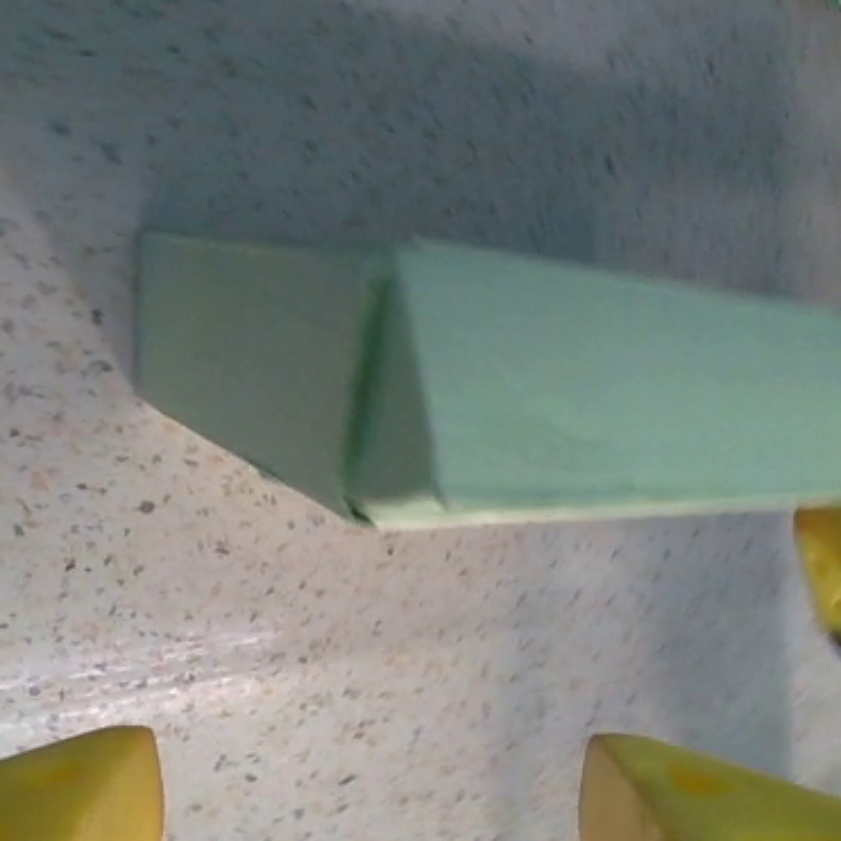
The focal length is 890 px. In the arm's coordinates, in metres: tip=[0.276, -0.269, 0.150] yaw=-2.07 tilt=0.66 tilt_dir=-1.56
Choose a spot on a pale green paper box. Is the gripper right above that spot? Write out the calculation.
Pale green paper box: at (420, 386)
Spot straight below the gripper: (43, 516)
Error right in the image ≈ 0.026 m
Error up in the image ≈ 0.038 m
Image right, in the arm's axes = (cos(yaw), sin(yaw)) = (cos(-2.07), sin(-2.07)) = (-0.479, -0.878)
Image up, in the arm's axes = (-sin(yaw), cos(yaw)) = (0.878, -0.479)
Move = error right * image right + error up * image up = 0.026 * (-0.479, -0.878) + 0.038 * (0.878, -0.479) = (0.021, -0.041) m
New position = tip + move = (0.276, -0.269) + (0.021, -0.041) = (0.297, -0.310) m
Distance to move = sqrt(0.021^2 + (-0.041)^2) = 0.046 m
Lined up (within 0.02 m)? 0.046 >= 0.02, so no
